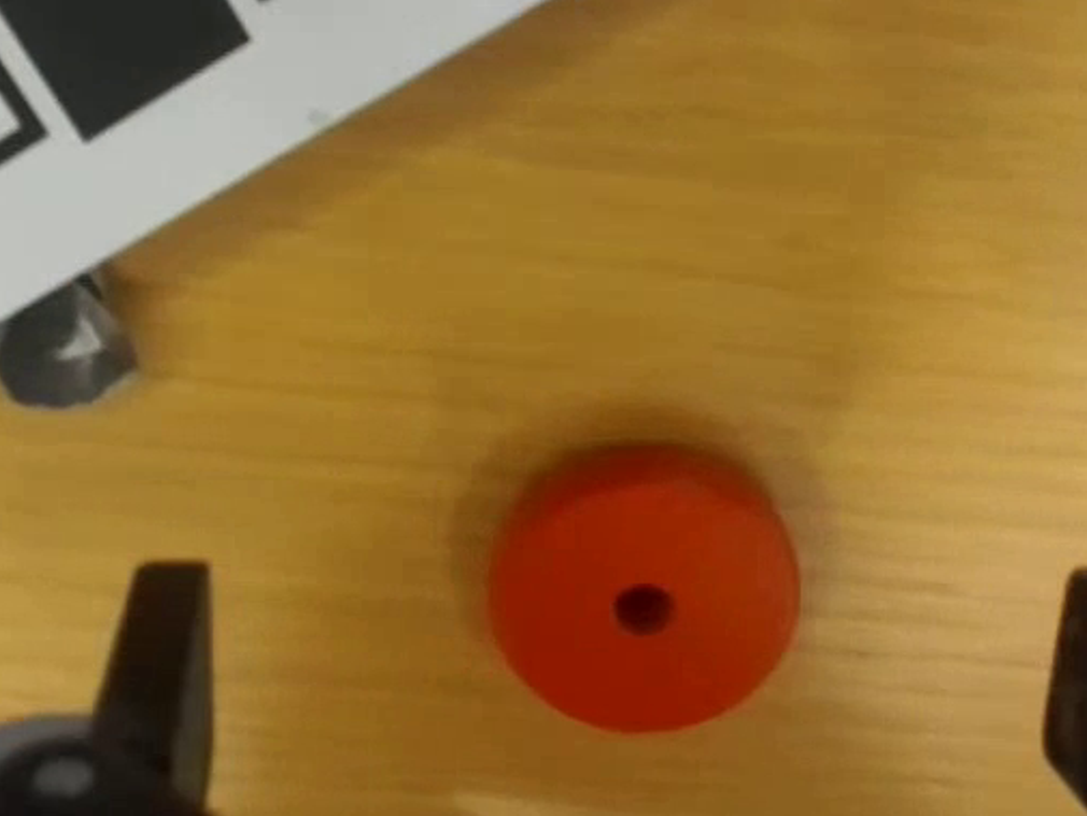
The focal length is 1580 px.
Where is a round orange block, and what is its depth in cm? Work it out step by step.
Position in the image: (646, 575)
Opposite edges: (485, 587), (799, 587)
Span in pixels = 799 - 485 = 314 px
Physical span: about 3.7 cm
Depth = focal length * physical span / span in pixels = 1580 * 3.7 / 314 = 18.6 cm
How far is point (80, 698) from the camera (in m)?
0.21
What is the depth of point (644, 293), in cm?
18.2
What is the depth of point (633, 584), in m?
0.19
